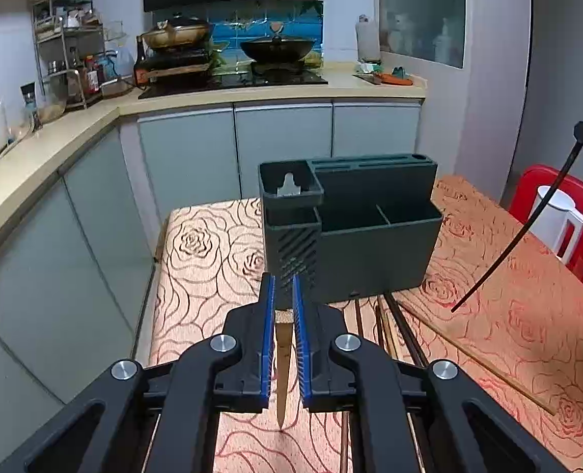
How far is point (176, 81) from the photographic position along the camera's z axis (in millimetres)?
1189

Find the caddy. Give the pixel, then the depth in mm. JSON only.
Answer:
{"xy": [352, 235], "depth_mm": 328}

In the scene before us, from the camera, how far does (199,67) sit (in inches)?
40.11

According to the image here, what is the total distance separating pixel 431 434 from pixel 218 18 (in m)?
1.686

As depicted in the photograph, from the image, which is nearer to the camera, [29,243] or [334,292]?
[334,292]

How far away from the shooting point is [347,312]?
15.00 inches

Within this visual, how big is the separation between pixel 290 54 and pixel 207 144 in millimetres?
508

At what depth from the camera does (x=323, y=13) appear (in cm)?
130.9

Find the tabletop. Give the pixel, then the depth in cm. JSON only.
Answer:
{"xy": [530, 317], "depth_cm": 33.9}

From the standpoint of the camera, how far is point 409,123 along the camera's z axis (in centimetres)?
116.3

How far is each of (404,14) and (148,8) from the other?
119.3 centimetres

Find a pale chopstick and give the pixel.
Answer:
(283, 370)

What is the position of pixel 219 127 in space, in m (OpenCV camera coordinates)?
(-0.261, -0.393, 1.074)

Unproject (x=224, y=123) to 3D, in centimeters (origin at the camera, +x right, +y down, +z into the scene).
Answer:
(-24.1, -40.7, 106.6)

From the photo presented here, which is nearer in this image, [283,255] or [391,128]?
[283,255]

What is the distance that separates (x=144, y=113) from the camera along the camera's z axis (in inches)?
39.00

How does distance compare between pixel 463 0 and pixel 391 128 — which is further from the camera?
pixel 391 128

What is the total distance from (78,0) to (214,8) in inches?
27.54

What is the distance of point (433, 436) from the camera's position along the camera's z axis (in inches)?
2.09

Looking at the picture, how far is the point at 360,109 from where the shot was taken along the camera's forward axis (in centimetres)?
110.6
